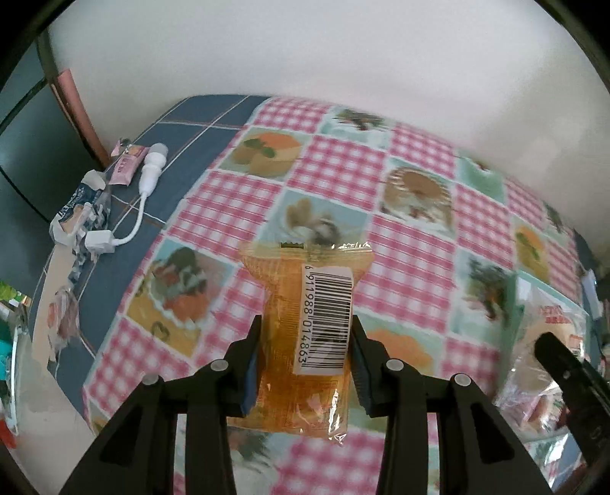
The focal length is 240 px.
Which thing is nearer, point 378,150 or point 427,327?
point 427,327

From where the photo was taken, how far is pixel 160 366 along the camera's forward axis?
19.8 centimetres

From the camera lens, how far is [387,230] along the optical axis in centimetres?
26.9

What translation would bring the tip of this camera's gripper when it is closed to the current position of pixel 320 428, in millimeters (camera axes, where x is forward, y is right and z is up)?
(-48, 7, -38)

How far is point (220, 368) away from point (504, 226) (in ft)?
1.363

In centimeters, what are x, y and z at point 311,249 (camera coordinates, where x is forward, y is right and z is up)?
(11.2, 0.4, 0.6)

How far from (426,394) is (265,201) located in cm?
27.2

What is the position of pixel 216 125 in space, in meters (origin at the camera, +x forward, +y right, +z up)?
(0.379, -0.170, 0.266)

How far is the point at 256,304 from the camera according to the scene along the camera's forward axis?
23.1 cm

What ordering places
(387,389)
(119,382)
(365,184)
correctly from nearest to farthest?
(387,389)
(119,382)
(365,184)

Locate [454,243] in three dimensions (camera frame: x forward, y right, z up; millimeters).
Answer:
(261, 197, 23)

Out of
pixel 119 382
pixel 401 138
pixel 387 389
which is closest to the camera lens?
pixel 387 389

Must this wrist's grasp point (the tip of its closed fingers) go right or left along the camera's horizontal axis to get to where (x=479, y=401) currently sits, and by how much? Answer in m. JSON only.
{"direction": "right", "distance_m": 0.056}

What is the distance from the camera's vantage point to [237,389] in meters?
0.066

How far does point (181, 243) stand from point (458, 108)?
508mm

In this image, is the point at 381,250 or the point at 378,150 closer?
the point at 381,250

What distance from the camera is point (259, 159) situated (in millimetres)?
324

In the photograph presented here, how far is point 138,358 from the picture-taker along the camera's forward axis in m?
0.200

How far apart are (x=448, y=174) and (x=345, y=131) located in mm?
183

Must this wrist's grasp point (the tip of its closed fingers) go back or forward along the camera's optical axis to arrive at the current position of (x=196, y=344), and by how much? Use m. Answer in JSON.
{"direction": "forward", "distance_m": 0.081}

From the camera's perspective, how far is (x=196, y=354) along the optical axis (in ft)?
0.679

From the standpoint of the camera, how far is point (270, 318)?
0.090 m

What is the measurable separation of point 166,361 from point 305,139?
0.362 meters

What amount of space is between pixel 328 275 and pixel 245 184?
0.821ft

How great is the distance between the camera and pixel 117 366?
0.630 ft

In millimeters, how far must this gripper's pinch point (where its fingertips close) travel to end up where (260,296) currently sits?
113

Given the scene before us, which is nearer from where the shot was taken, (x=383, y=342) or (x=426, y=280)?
(x=383, y=342)
